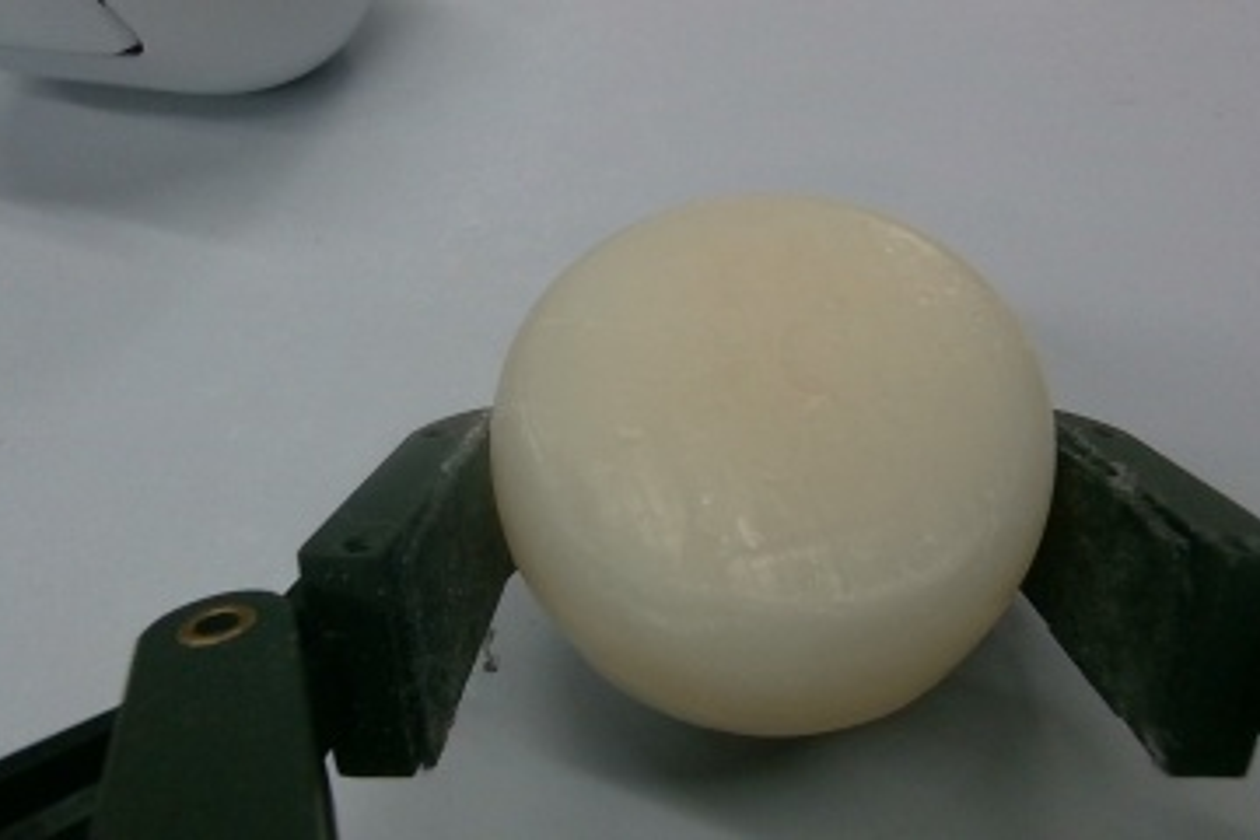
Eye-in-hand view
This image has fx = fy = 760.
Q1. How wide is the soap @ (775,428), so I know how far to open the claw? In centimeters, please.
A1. 5.6 cm.

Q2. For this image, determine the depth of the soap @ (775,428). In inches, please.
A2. 2.9 in.

